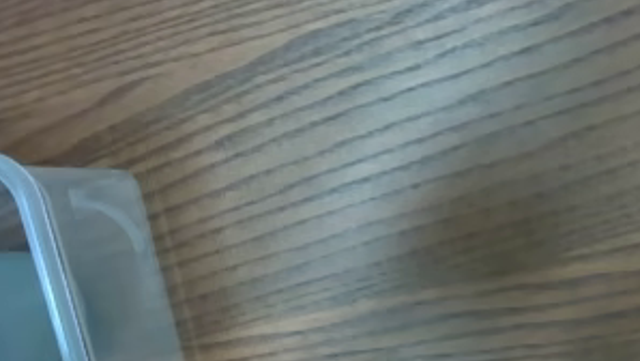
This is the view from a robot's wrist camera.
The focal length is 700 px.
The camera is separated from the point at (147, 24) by 321 mm.
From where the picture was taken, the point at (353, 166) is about 306 mm away.
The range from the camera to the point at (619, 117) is 281 mm.
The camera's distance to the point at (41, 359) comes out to 297 mm.
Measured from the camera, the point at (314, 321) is 315 mm away.
